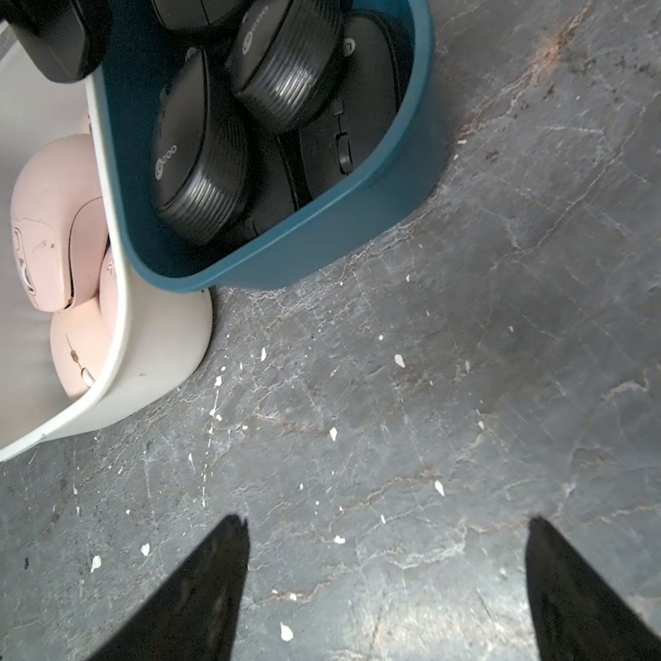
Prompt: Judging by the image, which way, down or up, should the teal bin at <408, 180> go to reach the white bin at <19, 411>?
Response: Down

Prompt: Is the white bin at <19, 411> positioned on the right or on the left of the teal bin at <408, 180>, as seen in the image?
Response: Left

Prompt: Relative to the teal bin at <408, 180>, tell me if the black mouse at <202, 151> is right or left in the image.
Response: Left

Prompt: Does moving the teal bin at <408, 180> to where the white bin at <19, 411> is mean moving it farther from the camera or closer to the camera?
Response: Farther

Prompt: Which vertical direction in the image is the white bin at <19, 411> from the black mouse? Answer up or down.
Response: Down

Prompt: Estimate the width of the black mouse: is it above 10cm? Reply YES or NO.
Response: NO

